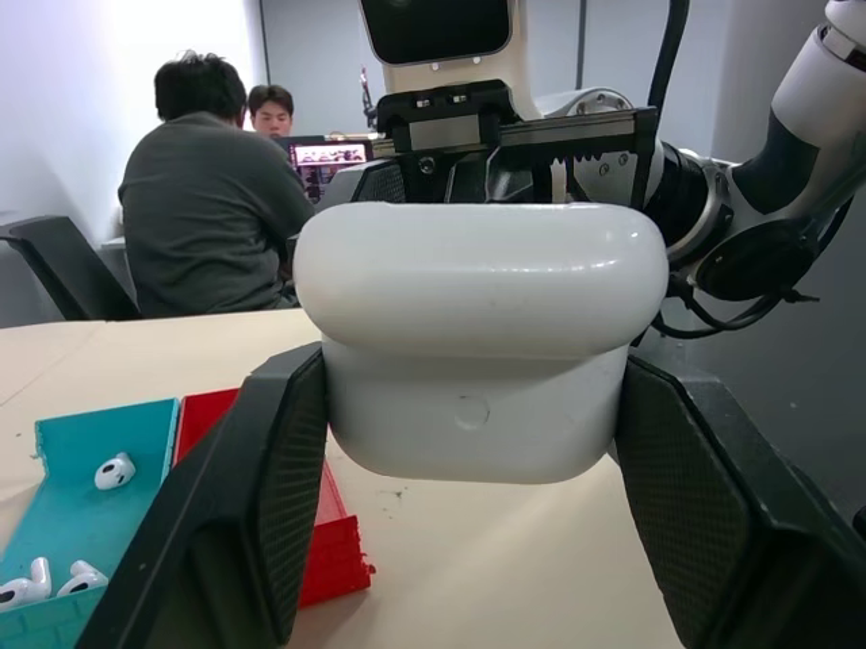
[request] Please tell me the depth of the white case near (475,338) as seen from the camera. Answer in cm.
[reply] approx. 8 cm
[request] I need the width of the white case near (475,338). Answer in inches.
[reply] approx. 2 in
